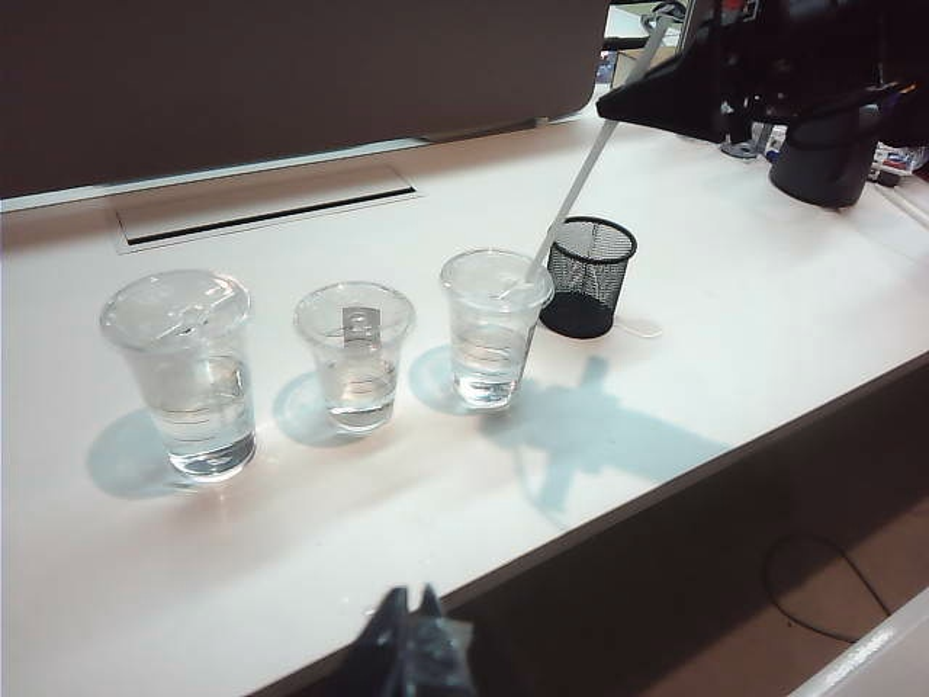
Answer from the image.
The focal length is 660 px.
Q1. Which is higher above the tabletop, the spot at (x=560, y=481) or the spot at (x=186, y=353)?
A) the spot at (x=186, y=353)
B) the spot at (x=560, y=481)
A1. A

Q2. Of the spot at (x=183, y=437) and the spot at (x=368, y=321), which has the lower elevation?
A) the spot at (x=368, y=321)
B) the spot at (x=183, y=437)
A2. B

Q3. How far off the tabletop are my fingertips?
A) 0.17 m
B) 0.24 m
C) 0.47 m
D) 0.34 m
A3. D

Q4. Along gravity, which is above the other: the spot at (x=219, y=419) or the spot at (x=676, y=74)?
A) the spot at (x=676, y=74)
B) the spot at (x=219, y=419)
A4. A

